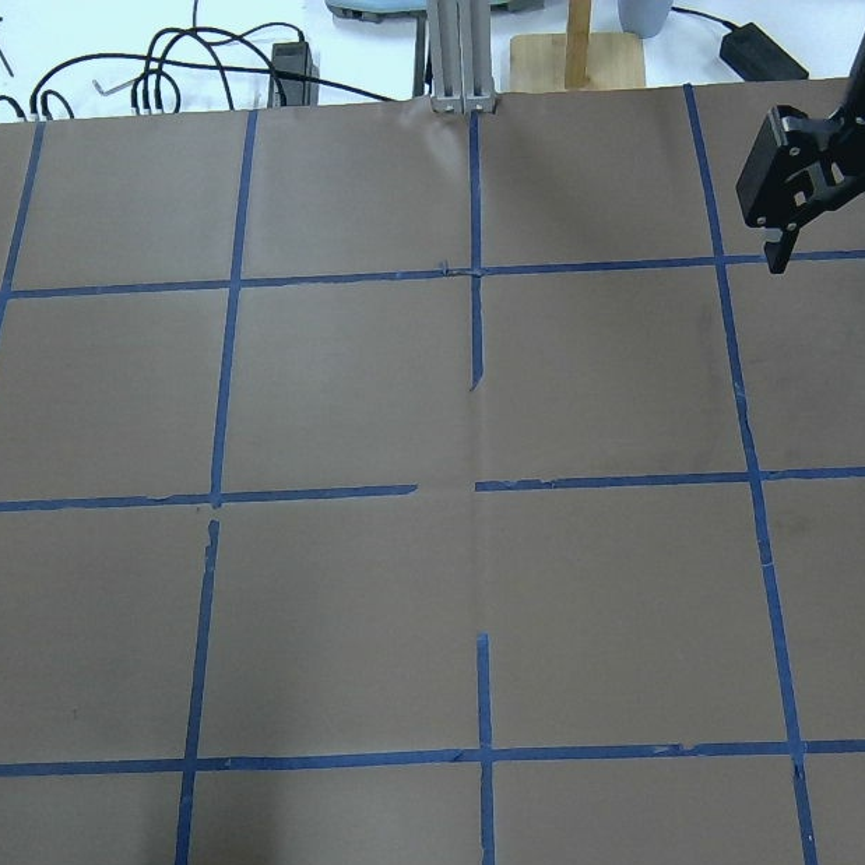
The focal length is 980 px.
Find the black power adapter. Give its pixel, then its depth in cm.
(748, 51), 116.2 cm
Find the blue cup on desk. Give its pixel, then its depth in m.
(642, 18), 1.179 m
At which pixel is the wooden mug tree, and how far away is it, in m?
(576, 57), 1.144 m
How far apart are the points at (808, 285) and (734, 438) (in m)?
0.186
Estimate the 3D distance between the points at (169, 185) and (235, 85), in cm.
23.0
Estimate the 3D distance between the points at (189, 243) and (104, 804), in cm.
56.8
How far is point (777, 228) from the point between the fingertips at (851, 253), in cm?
6.4
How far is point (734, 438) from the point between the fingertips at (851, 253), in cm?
33.2
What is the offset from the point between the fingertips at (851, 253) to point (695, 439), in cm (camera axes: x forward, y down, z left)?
32.2, 8.8, 1.4
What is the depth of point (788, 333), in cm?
93.7
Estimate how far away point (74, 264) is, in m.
1.016
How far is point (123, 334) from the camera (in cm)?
98.2
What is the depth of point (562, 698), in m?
0.801
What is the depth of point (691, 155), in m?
1.028
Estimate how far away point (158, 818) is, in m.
0.777
